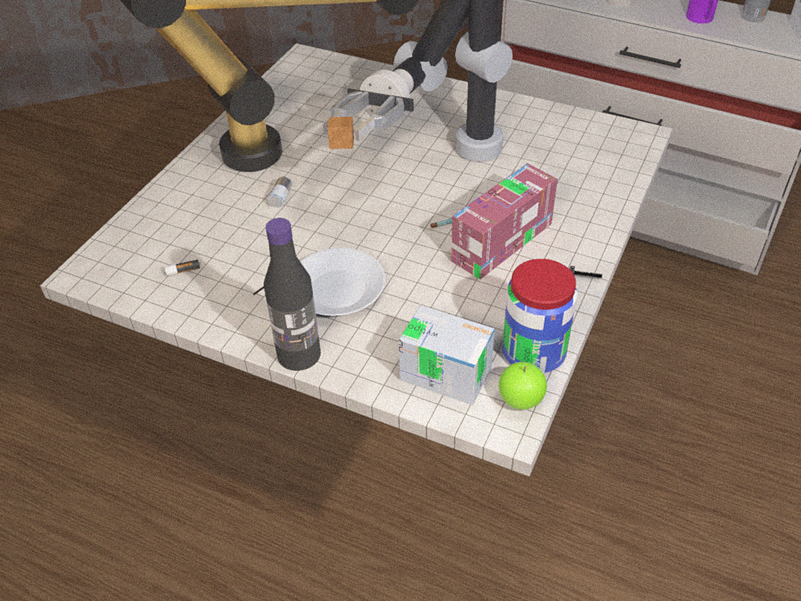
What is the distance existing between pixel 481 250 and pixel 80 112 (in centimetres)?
254.7

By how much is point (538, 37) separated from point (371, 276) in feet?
4.645

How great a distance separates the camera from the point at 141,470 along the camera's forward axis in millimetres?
2164

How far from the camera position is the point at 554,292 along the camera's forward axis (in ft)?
3.473

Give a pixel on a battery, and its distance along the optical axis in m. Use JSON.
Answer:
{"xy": [182, 267], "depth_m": 1.288}

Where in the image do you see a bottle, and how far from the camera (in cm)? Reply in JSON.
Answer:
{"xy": [290, 300], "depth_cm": 106.3}

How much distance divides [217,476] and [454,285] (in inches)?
44.50

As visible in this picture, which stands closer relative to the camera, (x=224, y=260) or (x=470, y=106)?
(x=224, y=260)

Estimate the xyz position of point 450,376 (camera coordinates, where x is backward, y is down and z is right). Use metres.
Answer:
(-1.090, 0.097, 0.064)

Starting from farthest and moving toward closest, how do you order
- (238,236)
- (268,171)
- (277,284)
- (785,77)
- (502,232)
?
(785,77) → (268,171) → (238,236) → (502,232) → (277,284)

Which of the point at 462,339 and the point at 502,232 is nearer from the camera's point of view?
the point at 462,339

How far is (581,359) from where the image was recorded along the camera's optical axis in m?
2.385

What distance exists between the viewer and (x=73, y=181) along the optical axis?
117.94 inches

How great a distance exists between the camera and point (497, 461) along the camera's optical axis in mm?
1077

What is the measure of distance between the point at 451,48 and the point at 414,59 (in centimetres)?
225.9

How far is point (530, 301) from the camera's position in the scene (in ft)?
3.455

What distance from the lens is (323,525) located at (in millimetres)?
2046

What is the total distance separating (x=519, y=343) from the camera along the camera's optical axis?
3.642 feet

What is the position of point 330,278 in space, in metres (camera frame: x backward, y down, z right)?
(-1.276, -0.033, -0.104)
